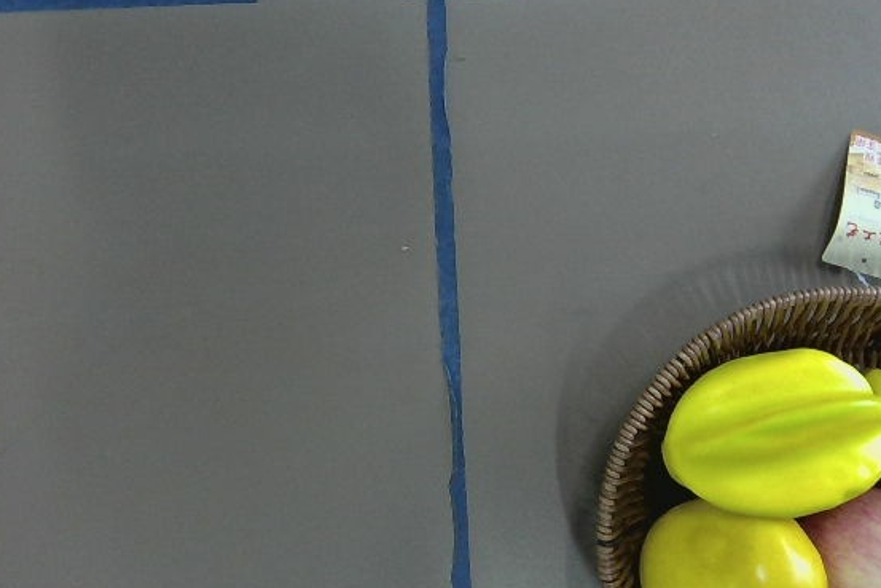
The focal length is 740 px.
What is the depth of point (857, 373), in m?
0.34
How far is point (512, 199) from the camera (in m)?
0.38
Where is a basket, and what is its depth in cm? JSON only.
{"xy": [869, 327], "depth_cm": 36.4}
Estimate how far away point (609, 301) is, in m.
0.38
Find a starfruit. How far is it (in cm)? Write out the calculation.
Position in the image: (776, 432)
Endpoints: (777, 352), (777, 517)
Span in the image = 517 - 352 = 165 px
Real span ≈ 7.3 cm
Distance from the camera = focal length × real span / span in the image = 740 × 7.3 / 165 = 32.7 cm
